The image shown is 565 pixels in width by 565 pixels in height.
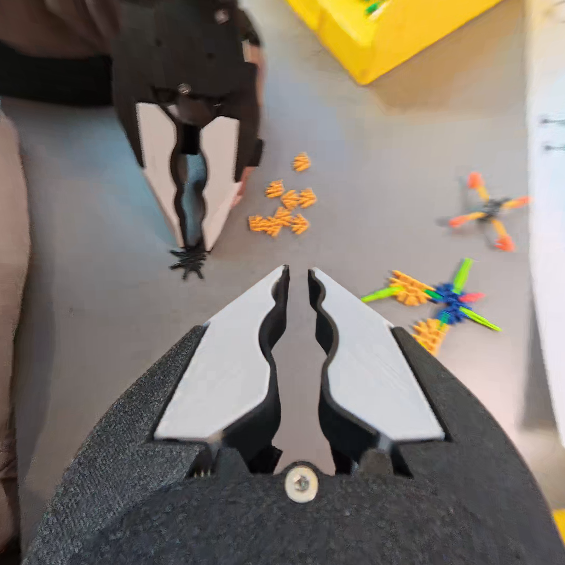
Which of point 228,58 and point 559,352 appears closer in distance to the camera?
point 228,58

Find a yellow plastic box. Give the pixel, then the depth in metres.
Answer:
[384, 17], 0.232 metres

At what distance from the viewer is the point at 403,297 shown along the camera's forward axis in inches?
9.58

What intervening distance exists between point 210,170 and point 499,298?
269 mm

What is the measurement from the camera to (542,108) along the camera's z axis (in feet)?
0.961

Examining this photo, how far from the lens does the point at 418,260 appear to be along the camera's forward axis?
10.10 inches

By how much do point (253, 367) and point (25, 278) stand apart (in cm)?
26.0

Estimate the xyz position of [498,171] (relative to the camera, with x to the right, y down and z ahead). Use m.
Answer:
(0.215, -0.109, 0.278)

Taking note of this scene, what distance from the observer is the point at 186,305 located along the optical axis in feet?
0.825

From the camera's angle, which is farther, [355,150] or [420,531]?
[355,150]

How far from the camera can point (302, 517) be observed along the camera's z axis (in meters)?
0.046

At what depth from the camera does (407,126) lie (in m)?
0.293

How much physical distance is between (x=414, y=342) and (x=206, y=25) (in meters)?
0.215

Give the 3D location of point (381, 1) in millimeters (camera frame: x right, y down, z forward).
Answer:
(108, -299, 322)

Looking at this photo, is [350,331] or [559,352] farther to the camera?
[559,352]

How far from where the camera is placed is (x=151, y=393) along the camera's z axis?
74 mm

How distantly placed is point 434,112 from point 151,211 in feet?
0.976

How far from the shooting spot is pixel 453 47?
316mm
